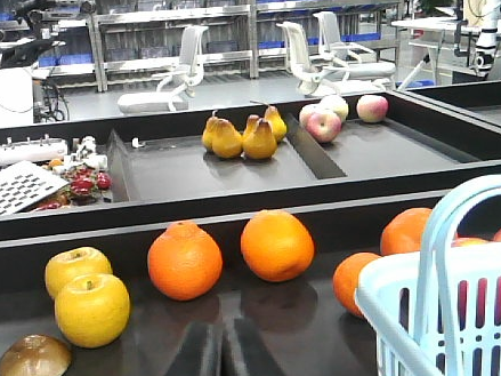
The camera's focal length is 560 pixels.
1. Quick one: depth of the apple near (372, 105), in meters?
1.490 meters
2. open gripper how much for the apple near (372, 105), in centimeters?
8.2 centimeters
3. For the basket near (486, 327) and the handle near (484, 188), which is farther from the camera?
the basket
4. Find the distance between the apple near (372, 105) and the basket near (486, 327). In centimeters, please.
110.5 centimeters
